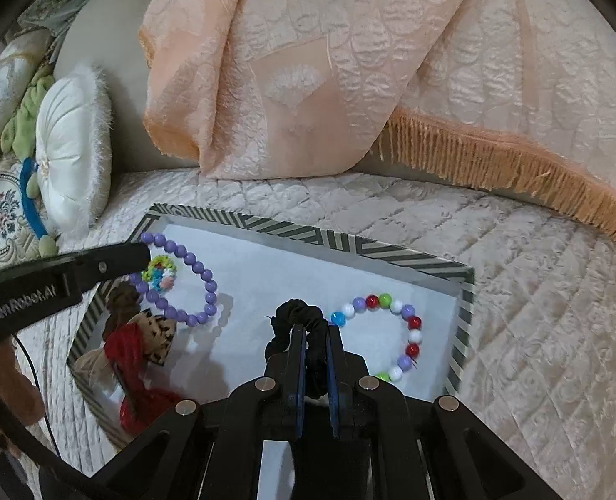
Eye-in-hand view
Operator: The spot at pixel (212, 165) or the red bow near (132, 355): which one is nearer the camera?
Robot: red bow near (132, 355)
Operator: For this image, is the camera closer to the spot at pixel (199, 95) or not, when compared with the spot at pixel (126, 249)? Yes or no?
Robot: no
Operator: dist the red bow near (132, 355) to the black scrunchie near (299, 312)? Answer in centimeters. Leave out the unit.
Robot: 14.7
Operator: The black scrunchie near (299, 312) and the leopard-print bow near (157, 335): how much farther off is the second one? Answer in centimeters. Leave out the unit.
Robot: 5.0
Operator: camera to the spot at pixel (371, 320) distance pls
Answer in centimeters. Leave out the unit.
Robot: 16.8
Operator: I'm trying to figure out how much farther back the spot at pixel (353, 184) is than the spot at pixel (291, 277). Any idea? Answer in centimeters. Leave out the unit.
Robot: 5.2
Operator: How much distance separates the camera from the spot at pixel (199, 413)? Answer in centimeters. Leave out the unit.
Robot: 6.1
